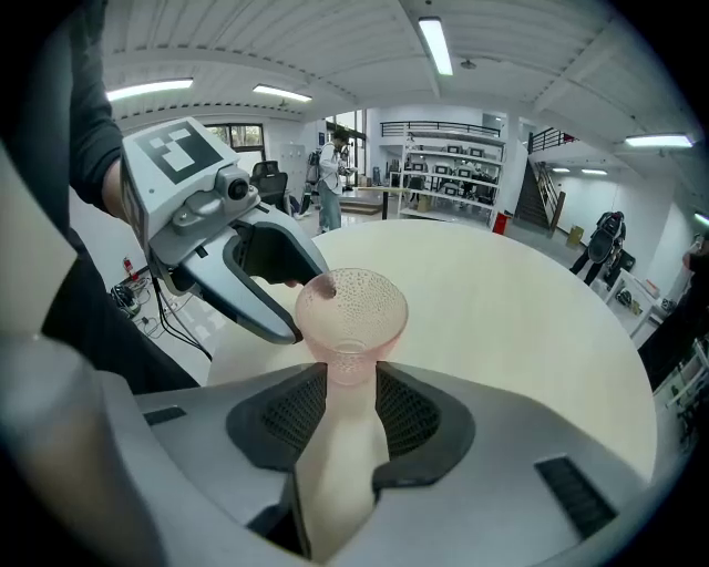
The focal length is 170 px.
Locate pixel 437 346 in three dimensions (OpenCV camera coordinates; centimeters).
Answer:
(11.9, 9.4, 20.7)

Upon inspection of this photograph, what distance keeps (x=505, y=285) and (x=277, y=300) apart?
501 mm

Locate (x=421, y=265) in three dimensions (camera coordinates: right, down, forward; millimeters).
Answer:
(170, -32, 384)

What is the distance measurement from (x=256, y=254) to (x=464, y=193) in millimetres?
4171

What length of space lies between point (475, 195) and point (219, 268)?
4.27 meters

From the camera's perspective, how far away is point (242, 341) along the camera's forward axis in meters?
0.21

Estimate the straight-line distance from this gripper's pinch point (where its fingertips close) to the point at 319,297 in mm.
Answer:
54

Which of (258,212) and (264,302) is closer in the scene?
(264,302)

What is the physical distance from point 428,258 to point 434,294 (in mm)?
146

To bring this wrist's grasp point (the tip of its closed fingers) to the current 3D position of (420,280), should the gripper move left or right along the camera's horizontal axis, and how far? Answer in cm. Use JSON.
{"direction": "right", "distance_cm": 15.2}

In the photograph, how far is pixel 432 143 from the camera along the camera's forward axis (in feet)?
8.94

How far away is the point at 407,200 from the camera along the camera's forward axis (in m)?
3.81

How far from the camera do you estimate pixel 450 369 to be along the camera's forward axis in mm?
177

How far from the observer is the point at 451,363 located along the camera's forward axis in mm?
182

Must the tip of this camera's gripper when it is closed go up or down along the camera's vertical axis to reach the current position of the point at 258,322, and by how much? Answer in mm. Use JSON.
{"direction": "up", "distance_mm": 23}

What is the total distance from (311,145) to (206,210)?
5.93 meters

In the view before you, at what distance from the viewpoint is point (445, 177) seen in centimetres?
278.6

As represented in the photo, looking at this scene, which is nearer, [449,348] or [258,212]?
[258,212]

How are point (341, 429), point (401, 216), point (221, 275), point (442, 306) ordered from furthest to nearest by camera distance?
point (401, 216), point (442, 306), point (341, 429), point (221, 275)

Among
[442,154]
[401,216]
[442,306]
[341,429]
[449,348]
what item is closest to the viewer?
[341,429]

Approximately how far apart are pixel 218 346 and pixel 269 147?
488.1 centimetres

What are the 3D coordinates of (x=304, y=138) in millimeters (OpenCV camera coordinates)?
(-1388, -4116, 3969)

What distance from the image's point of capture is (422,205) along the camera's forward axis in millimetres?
3502

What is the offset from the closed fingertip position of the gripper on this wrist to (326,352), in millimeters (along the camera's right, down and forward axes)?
(-11, 2, 9)

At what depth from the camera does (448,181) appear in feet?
9.73

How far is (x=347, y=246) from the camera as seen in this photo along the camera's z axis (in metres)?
0.47

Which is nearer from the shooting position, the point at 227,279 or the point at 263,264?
the point at 227,279
